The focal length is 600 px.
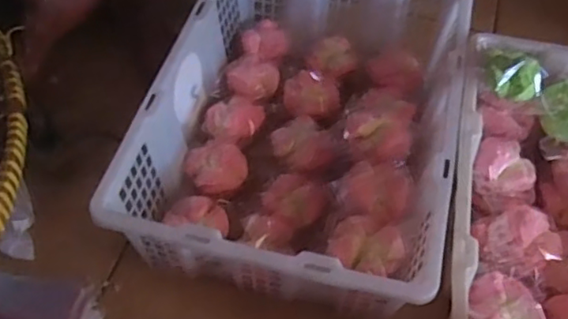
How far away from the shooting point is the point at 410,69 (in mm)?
888

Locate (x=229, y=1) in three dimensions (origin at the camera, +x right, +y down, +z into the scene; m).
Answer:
(-0.078, -0.228, 0.870)

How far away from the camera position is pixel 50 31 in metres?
0.864

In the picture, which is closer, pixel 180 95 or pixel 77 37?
pixel 180 95

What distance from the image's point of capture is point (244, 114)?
0.795 meters

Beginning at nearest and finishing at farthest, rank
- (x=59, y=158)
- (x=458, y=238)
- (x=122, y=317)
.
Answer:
(x=458, y=238) → (x=122, y=317) → (x=59, y=158)

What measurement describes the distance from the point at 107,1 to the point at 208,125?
24.4 centimetres

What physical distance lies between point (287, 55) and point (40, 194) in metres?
0.393

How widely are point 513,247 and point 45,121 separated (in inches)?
23.69

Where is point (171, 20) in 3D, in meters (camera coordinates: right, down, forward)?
(-0.160, -0.199, 0.863)

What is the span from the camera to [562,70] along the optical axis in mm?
750

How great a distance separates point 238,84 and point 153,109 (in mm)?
174

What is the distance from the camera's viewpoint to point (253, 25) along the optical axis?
92.9 cm

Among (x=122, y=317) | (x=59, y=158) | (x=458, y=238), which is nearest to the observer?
(x=458, y=238)

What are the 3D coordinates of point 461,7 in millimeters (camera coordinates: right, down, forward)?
(240, -206, 801)

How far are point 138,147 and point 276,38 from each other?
333mm

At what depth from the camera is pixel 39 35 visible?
2.824ft

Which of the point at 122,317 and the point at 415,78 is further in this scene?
the point at 415,78

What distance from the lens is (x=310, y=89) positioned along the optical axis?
32.16 inches

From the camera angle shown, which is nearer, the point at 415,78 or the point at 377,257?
the point at 377,257

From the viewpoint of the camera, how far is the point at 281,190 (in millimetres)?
740

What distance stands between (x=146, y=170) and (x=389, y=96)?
13.94 inches

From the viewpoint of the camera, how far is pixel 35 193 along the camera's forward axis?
785 mm
